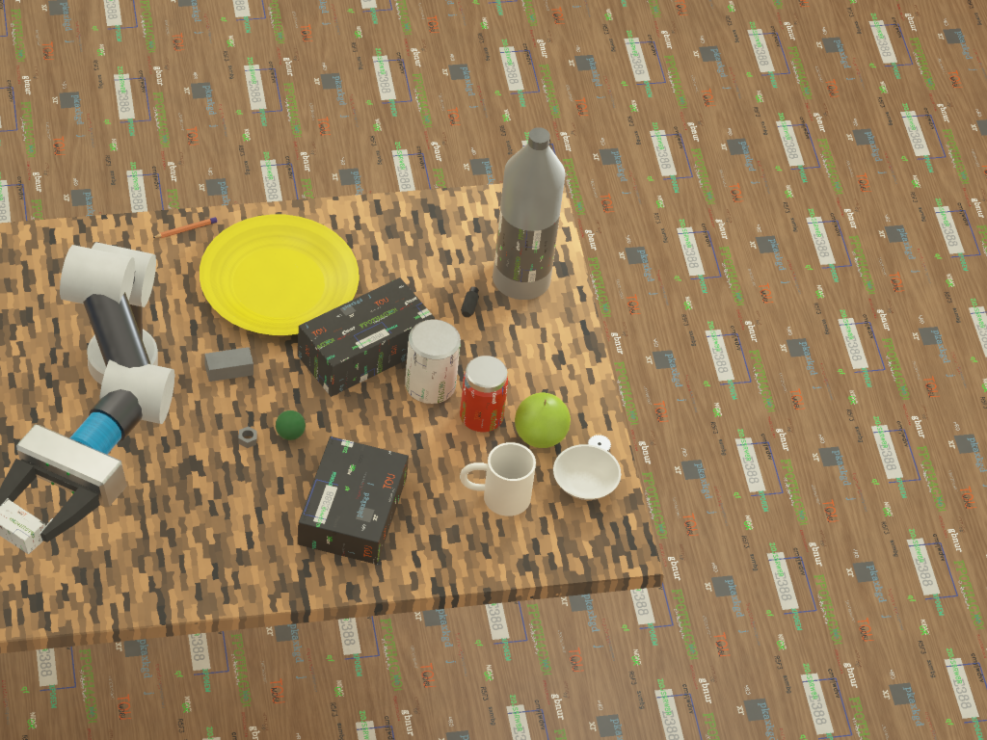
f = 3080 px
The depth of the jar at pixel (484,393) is 437 cm.
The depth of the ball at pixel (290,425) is 437 cm.
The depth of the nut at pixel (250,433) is 439 cm.
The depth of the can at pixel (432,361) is 438 cm.
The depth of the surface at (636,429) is 537 cm.
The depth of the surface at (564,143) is 579 cm.
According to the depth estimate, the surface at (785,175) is 578 cm from the camera.
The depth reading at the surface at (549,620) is 510 cm.
